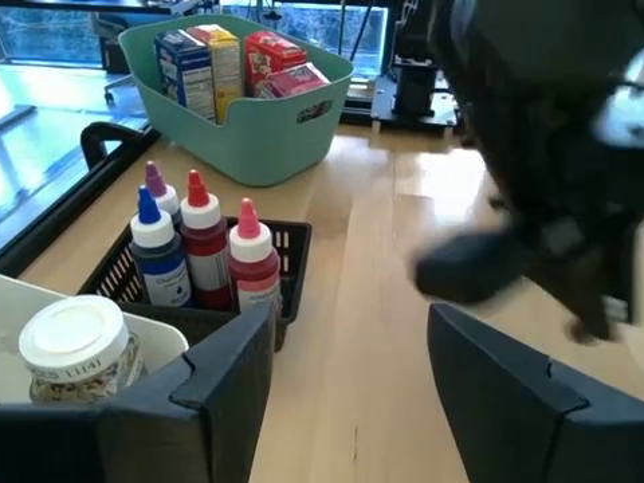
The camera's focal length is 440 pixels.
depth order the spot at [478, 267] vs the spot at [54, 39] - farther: the spot at [54, 39]
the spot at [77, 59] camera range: 339 cm
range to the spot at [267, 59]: 54 cm
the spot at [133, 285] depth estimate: 35 cm
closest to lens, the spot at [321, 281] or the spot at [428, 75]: the spot at [321, 281]
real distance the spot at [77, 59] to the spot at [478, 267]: 404 cm
